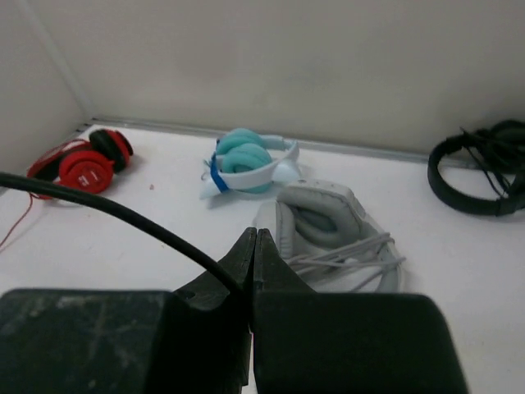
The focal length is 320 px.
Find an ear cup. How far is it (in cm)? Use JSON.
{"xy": [86, 171], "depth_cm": 56.4}
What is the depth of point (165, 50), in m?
0.654
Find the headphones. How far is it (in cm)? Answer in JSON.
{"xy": [243, 166], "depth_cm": 52.0}
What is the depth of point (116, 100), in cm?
82.4
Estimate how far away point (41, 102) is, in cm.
78.4
